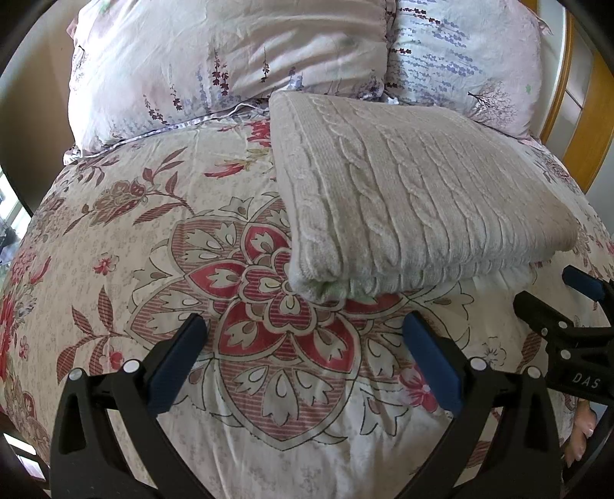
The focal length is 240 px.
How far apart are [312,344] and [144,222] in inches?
6.25

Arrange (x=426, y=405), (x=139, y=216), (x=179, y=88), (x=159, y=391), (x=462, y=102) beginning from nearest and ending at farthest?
1. (x=159, y=391)
2. (x=426, y=405)
3. (x=139, y=216)
4. (x=179, y=88)
5. (x=462, y=102)

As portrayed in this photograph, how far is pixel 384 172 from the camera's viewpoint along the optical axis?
0.366 feet

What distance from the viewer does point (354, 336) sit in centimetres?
10.9

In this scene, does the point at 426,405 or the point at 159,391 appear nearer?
the point at 159,391

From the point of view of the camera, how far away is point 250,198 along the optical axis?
0.171 metres

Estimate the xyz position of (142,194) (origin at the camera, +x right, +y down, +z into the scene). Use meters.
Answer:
(-0.156, -0.055, 0.183)

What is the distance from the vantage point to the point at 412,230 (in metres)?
0.099

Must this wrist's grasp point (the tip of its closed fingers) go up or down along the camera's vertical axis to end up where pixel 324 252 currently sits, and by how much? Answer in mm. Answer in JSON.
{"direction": "up", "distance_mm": 34}

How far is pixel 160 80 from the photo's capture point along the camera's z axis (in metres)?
0.194

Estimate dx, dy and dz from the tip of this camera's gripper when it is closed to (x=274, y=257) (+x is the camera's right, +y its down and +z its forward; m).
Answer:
(-0.018, -0.031, 0.007)

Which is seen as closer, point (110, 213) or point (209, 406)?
point (209, 406)

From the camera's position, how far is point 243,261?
13.6cm

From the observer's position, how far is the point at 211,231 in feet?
0.498

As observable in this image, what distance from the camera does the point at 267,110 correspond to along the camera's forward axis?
0.277 m

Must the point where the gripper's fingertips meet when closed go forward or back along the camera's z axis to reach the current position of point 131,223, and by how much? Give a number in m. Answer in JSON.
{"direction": "forward", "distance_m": 0.029}

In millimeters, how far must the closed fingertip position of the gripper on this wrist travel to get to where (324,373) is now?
39

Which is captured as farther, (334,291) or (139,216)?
(139,216)

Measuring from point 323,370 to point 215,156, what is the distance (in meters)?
0.214

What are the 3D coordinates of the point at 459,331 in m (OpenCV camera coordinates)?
(0.087, 0.045, 0.107)

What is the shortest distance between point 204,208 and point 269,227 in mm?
58

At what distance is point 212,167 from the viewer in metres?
0.200

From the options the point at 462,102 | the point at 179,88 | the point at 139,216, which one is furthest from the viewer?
the point at 462,102

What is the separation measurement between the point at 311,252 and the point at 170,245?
10.9 cm

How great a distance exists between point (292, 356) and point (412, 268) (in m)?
0.069

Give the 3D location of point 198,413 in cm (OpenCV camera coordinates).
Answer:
(-5.1, 7.8, 8.5)

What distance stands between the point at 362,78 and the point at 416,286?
0.284m
